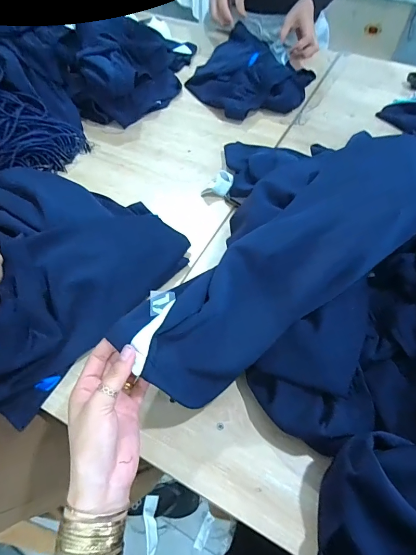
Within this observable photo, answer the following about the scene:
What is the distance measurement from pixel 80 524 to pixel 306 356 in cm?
26.0

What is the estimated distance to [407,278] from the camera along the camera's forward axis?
388 millimetres

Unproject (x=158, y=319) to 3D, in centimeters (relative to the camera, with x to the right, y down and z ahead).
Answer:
(-4.9, 4.2, 33.0)

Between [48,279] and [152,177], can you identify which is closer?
[48,279]

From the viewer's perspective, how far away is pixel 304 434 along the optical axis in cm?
35.8

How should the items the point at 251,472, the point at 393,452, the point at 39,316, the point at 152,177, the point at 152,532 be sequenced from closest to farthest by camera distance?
the point at 393,452 → the point at 251,472 → the point at 39,316 → the point at 152,177 → the point at 152,532

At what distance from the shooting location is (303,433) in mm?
359

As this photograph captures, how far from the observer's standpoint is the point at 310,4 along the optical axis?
891mm

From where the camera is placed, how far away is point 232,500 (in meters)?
0.357

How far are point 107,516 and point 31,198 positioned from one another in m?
0.451

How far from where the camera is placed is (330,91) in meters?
0.867

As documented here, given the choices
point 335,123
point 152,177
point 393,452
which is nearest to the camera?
point 393,452

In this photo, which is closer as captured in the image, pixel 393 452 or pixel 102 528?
pixel 102 528

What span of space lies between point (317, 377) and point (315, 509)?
0.132m

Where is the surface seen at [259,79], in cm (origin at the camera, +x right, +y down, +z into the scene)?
(12.5, -47.6, 80.0)

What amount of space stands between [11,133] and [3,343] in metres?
0.456

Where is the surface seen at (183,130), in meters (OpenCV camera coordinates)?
(-0.056, -0.341, 0.773)

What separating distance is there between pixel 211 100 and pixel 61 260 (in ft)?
1.925

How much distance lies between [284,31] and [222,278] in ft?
2.861

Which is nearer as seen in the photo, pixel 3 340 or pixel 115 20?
pixel 3 340

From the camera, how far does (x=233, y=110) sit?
2.562 ft

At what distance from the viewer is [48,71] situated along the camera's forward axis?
71.6 centimetres

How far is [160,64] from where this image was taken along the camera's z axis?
32.94 inches
